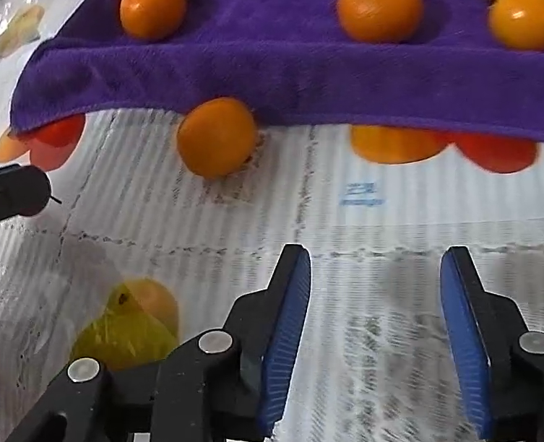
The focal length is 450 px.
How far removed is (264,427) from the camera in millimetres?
72

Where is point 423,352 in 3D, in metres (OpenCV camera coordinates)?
(0.049, 0.046, 0.140)

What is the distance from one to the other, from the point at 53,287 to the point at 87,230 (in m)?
0.034

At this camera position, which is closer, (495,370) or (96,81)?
(495,370)

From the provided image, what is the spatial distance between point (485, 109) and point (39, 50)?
0.259 m

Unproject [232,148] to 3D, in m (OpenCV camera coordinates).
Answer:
(-0.017, -0.030, 0.184)

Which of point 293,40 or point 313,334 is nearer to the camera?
point 313,334

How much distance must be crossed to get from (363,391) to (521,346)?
0.078 metres

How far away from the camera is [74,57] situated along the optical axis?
0.752ft

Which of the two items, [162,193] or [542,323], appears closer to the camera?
[542,323]

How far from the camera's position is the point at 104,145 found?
238 millimetres

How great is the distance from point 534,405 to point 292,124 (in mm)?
163

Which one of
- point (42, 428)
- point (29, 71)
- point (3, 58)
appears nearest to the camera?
point (42, 428)

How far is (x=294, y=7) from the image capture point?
0.238m

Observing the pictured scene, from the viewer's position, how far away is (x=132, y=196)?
21.3 centimetres

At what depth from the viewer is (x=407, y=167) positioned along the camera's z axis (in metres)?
0.175

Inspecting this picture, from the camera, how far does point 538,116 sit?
0.490 ft

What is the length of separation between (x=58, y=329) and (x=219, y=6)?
211 millimetres

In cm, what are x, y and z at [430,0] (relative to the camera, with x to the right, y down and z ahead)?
(8.4, -12.0, 20.9)

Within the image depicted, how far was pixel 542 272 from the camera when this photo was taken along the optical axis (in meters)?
0.137

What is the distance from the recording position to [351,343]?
15.0 centimetres

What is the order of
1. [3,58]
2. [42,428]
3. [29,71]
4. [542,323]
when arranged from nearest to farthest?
[42,428]
[542,323]
[29,71]
[3,58]

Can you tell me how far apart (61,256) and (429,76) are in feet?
0.631
